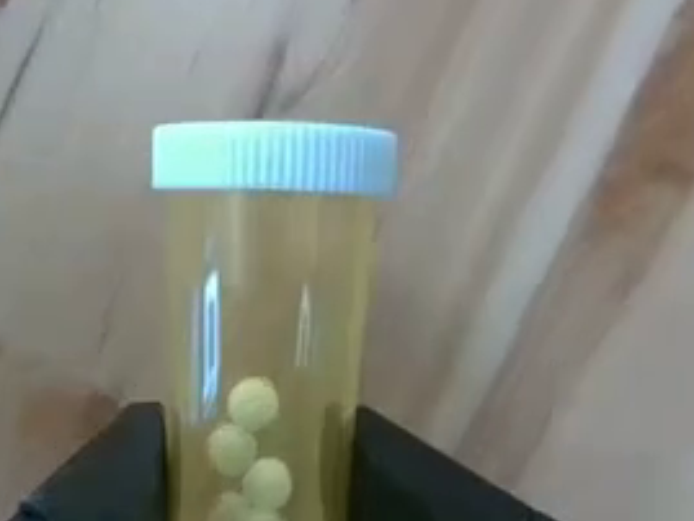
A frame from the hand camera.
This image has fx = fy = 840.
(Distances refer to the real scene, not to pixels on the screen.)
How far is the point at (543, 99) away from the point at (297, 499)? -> 0.075 meters
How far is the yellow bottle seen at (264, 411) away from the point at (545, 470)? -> 0.063 meters
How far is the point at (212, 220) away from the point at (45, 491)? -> 0.034 meters
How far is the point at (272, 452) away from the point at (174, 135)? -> 0.037 meters
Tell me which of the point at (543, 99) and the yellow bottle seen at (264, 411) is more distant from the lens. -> the point at (543, 99)
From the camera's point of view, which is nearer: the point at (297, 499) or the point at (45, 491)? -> the point at (45, 491)
